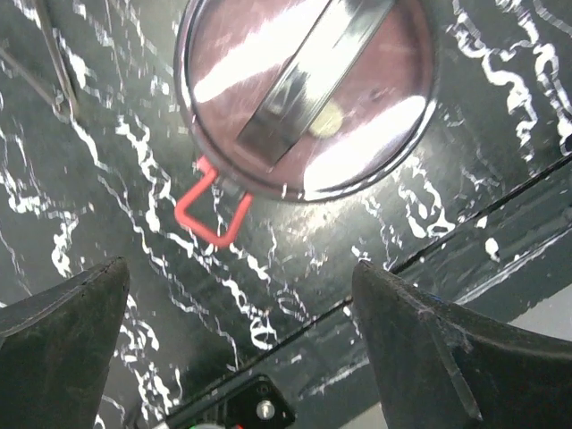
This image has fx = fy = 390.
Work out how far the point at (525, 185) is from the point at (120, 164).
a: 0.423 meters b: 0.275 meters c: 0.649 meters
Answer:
a: 0.423 meters
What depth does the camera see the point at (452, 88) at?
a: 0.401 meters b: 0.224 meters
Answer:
a: 0.401 meters
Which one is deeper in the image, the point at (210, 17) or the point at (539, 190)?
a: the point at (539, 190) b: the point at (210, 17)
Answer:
a: the point at (539, 190)
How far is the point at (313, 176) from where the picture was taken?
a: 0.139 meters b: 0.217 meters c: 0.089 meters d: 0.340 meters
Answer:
b: 0.217 meters
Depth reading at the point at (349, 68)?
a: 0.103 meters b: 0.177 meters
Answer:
b: 0.177 meters
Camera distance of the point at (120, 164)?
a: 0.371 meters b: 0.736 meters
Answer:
a: 0.371 meters
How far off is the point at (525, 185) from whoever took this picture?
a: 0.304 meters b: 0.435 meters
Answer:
b: 0.435 meters
